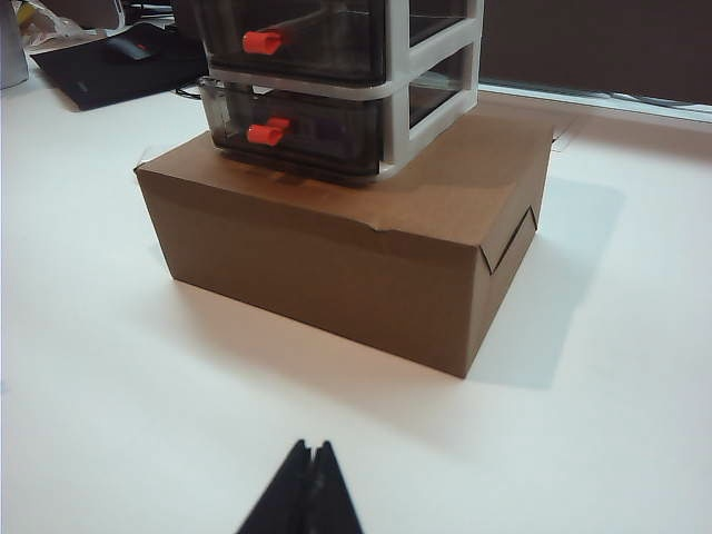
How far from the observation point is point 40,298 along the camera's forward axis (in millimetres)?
377

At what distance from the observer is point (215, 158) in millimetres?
340

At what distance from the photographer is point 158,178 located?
1.079 ft

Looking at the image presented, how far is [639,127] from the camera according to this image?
22.95 inches

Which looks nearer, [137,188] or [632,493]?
[632,493]

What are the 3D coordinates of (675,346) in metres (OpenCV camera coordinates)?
(0.190, 0.049, 0.308)

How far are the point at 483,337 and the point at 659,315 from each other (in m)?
0.120

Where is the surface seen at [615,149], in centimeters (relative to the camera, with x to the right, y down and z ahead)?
(26.8, -12.3, 53.9)

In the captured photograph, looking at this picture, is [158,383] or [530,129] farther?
[530,129]

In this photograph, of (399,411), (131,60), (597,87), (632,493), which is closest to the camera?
(632,493)

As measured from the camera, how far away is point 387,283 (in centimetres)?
28.7

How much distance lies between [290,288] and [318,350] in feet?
0.145

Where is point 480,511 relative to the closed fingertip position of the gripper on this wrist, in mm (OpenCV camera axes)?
(62, 74, 135)

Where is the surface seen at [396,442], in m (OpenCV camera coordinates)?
(0.018, 0.091, 0.262)

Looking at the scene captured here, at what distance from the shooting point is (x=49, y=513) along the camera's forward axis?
23.9cm

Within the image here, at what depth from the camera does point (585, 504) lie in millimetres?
231

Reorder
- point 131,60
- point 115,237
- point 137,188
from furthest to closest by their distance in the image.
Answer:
point 131,60 → point 137,188 → point 115,237

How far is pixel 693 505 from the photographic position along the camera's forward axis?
22.7 centimetres

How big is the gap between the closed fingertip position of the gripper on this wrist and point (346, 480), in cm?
16.5

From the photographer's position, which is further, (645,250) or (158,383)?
(645,250)

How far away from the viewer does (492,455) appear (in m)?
0.253

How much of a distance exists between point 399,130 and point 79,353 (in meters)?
0.247

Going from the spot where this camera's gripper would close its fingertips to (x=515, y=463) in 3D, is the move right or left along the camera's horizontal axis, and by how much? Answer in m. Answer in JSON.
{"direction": "right", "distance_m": 0.084}

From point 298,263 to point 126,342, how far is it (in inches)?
5.05

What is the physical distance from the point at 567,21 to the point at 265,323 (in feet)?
1.691

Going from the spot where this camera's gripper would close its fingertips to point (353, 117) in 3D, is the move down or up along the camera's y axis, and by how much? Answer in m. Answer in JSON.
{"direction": "up", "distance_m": 0.118}

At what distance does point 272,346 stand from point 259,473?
0.293 feet
